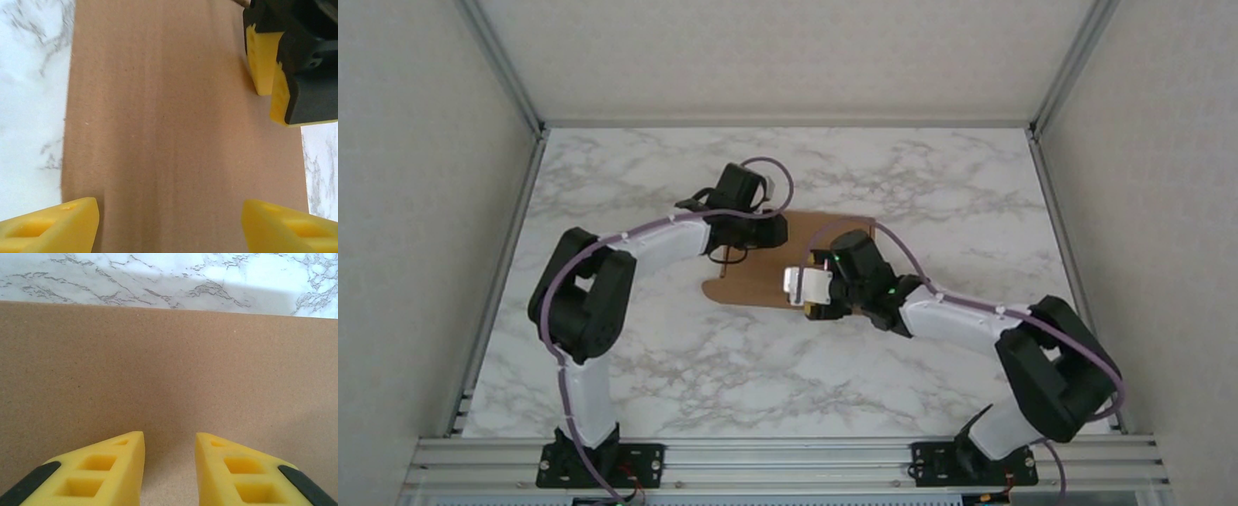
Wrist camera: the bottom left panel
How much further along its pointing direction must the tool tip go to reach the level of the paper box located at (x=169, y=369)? 2.3 centimetres
